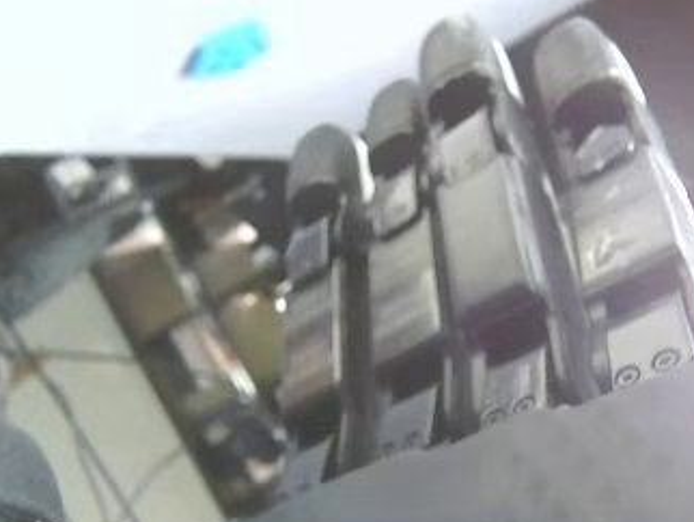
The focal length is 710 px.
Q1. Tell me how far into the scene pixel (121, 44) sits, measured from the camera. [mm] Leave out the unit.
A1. 406

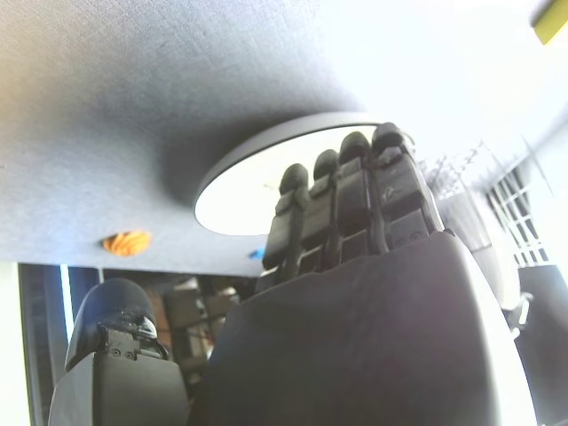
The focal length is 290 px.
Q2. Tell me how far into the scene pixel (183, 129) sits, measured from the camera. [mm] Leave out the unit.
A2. 177

